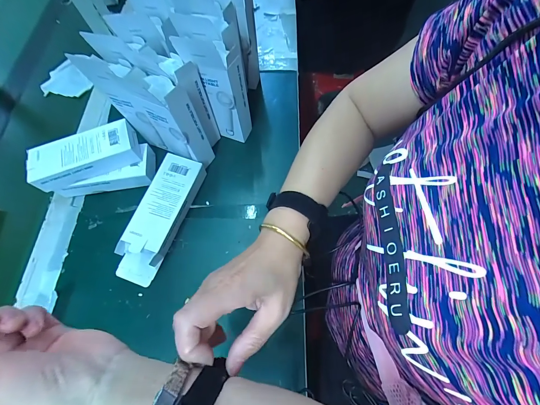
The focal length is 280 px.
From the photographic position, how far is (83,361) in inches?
7.27

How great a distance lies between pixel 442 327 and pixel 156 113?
39.5 centimetres

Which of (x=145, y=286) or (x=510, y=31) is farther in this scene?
(x=145, y=286)

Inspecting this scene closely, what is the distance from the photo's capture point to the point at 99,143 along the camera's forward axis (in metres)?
0.447

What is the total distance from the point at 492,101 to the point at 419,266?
0.116 metres

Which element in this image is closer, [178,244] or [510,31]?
[510,31]

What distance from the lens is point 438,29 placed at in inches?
9.44

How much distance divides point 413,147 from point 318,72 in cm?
87.5

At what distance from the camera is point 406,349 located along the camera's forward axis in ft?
0.624

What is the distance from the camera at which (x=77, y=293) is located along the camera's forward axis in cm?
42.7

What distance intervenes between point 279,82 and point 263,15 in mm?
202

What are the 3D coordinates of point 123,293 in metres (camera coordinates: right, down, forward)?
(-0.225, 0.139, 0.424)

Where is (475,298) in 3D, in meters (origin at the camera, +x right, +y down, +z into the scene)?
(0.117, 0.055, 0.158)

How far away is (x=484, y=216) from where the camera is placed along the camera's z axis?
16.2 cm

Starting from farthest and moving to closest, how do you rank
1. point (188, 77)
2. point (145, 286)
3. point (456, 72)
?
point (145, 286) > point (188, 77) > point (456, 72)

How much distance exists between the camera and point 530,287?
138mm

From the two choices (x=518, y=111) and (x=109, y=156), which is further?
(x=109, y=156)

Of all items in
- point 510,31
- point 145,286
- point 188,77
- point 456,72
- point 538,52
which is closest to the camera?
point 538,52

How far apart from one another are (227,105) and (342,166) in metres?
0.221

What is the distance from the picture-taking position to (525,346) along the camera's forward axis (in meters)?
0.133

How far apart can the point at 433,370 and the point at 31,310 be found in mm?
292

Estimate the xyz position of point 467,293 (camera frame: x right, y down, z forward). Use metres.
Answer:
(0.115, 0.053, 0.162)

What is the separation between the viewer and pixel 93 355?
0.629 feet
